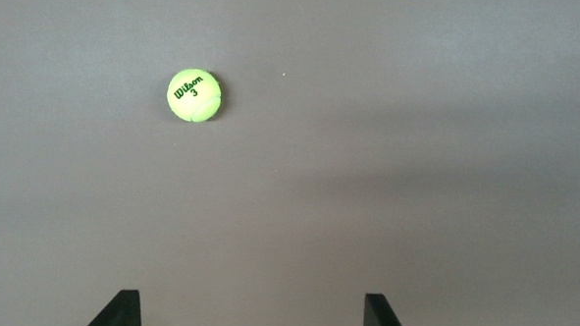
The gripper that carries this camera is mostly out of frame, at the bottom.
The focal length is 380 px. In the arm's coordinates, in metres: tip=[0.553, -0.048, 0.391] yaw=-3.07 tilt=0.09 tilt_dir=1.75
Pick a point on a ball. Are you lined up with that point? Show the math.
Ball: at (194, 95)
Going straight down, the gripper lands at: (267, 164)
Error right in the image ≈ -0.086 m
Error up in the image ≈ 0.099 m
Image right, in the arm's axes = (cos(yaw), sin(yaw)) = (cos(-3.07), sin(-3.07)) = (-0.997, -0.072)
Image up, in the arm's axes = (-sin(yaw), cos(yaw)) = (0.072, -0.997)
Move = error right × image right + error up × image up = -0.086 × (-0.997, -0.072) + 0.099 × (0.072, -0.997) = (0.093, -0.093) m
Target = tip + move = (0.553, -0.048) + (0.093, -0.093) = (0.646, -0.141) m
Length of the move = √(0.093² + (-0.093)²) = 0.132 m
Lined up (within 0.02 m)? 0.132 ≥ 0.02, so no
